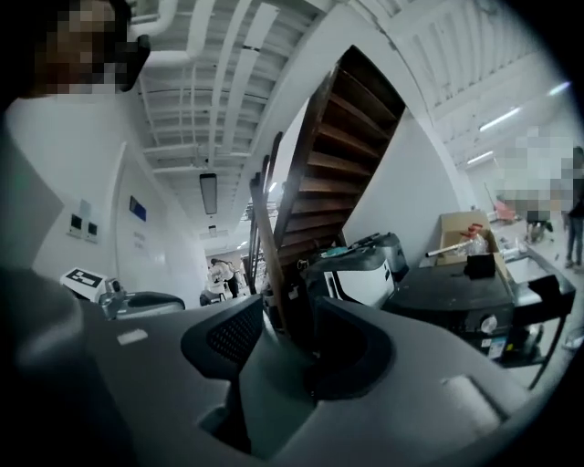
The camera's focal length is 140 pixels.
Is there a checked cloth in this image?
no

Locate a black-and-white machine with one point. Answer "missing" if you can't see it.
(x=360, y=273)

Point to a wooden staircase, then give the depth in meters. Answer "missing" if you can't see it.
(x=338, y=173), 1.47 m

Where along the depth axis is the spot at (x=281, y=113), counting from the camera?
0.99 m

